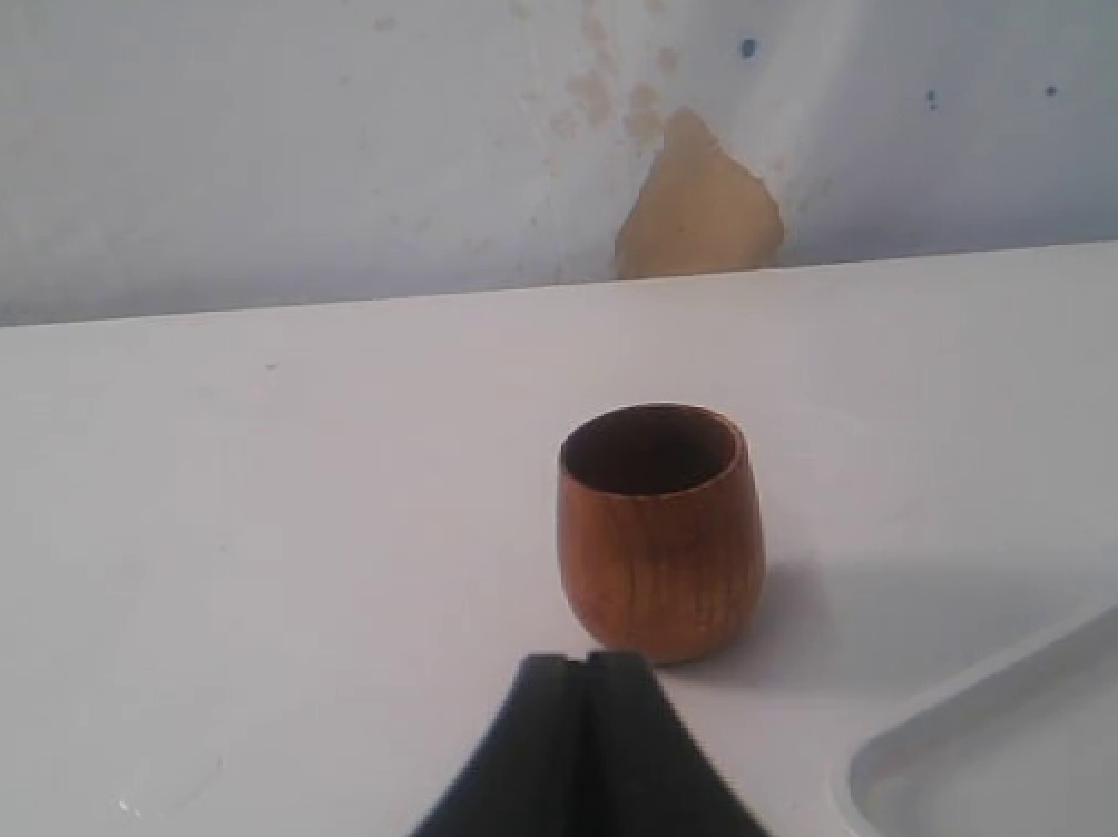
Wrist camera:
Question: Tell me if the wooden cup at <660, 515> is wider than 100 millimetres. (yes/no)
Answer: No.

